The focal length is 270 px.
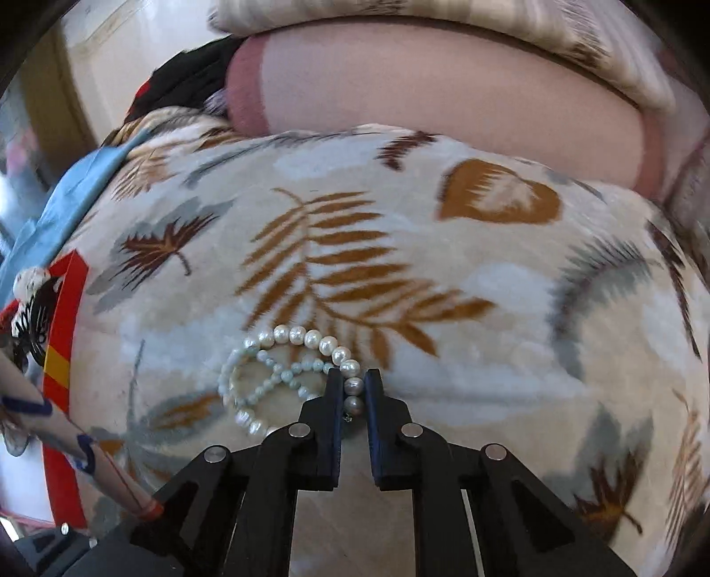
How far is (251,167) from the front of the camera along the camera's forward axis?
0.832 feet

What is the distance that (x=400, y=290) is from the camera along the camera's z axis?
6.03 inches

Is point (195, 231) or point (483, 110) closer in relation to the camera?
point (195, 231)

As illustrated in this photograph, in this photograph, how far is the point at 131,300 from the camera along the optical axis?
0.526 ft

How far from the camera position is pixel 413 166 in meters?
0.23

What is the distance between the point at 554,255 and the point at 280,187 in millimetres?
240

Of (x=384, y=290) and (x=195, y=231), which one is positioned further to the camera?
(x=195, y=231)

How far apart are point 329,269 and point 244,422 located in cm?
10.2

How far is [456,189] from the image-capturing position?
20.5cm

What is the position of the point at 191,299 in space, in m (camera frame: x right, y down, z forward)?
(-0.104, -0.004, 0.157)

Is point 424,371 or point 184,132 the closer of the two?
point 424,371

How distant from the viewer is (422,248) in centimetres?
17.0

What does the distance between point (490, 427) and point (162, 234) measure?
0.29m

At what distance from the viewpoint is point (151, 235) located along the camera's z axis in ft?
0.67

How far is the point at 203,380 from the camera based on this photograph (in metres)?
0.13

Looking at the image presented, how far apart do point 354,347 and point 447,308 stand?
0.06 meters

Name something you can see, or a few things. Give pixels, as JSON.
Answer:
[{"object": "pearl bracelet", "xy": [284, 373]}, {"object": "box", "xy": [67, 293]}]

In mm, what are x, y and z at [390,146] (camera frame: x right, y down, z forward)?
(45, -180, 268)
